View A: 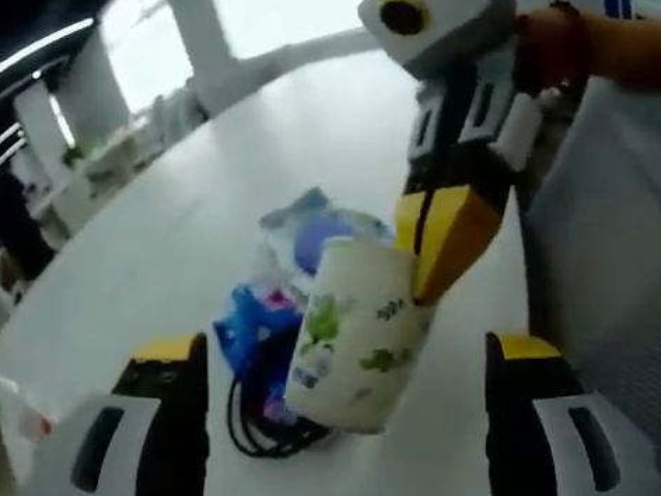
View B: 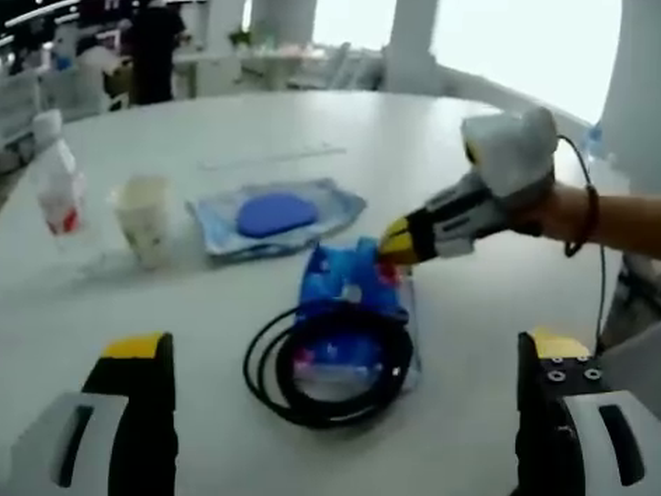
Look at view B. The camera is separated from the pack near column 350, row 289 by 10.6 inches.
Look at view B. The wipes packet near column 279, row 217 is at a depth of 14.0 inches.
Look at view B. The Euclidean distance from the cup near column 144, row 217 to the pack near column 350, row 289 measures 8.0 inches.
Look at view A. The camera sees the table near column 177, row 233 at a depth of 19.6 inches.
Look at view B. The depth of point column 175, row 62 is 86.2 inches.
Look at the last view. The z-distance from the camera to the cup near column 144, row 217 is 9.4 inches.
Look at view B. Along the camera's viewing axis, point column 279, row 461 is 6.3 inches out.
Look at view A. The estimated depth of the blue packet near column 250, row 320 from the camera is 10.9 inches.
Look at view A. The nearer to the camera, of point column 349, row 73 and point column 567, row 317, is point column 567, row 317.
